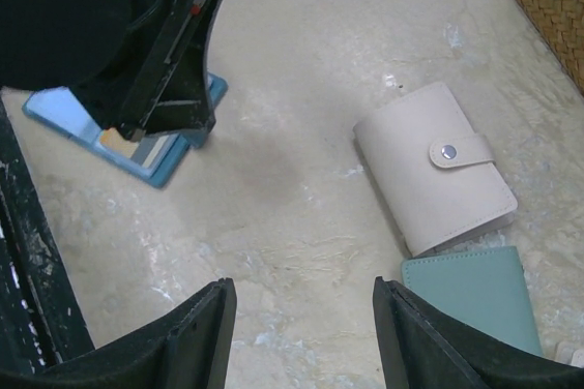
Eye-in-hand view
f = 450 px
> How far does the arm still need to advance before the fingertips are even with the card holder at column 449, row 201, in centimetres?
12.7 cm
